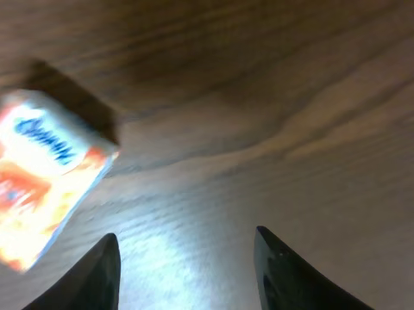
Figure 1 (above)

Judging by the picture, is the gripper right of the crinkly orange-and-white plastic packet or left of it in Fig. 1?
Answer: right
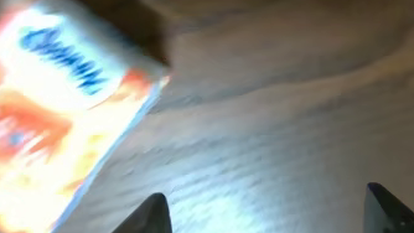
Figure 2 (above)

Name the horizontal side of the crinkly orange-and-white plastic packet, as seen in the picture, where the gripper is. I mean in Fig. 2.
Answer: right
